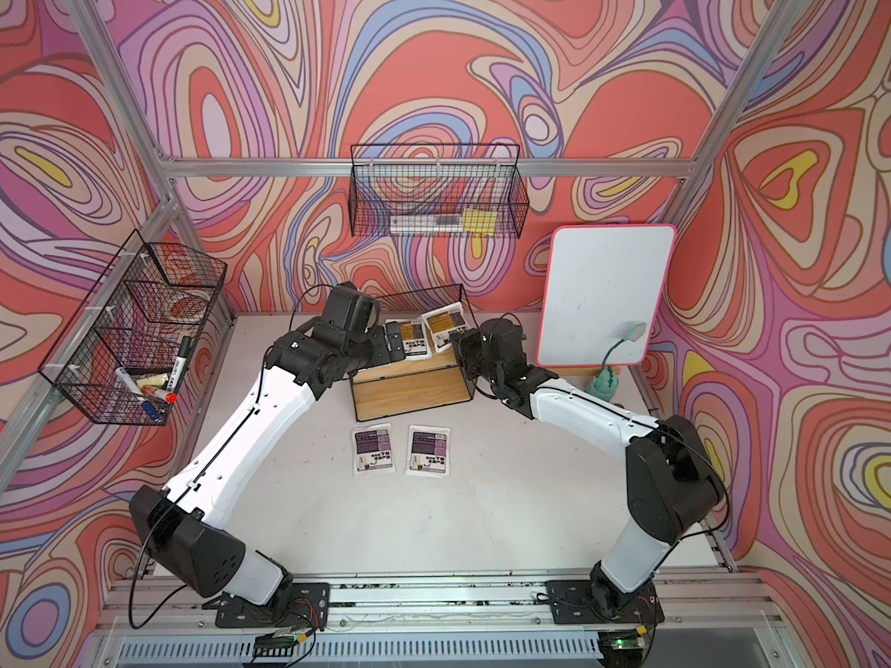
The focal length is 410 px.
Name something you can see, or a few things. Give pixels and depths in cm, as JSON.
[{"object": "pink framed whiteboard", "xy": [593, 292], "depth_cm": 96.3}]
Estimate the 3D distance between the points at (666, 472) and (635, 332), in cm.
53.0
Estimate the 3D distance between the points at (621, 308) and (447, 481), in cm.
58.6
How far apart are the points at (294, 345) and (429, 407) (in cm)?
56.9
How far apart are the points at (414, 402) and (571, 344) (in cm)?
41.8
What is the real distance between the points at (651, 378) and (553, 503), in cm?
50.2
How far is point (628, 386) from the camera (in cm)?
107.7
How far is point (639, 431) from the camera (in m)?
0.510
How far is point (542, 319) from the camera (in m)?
0.988
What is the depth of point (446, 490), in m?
0.895
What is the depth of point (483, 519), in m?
0.859
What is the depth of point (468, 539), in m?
0.825
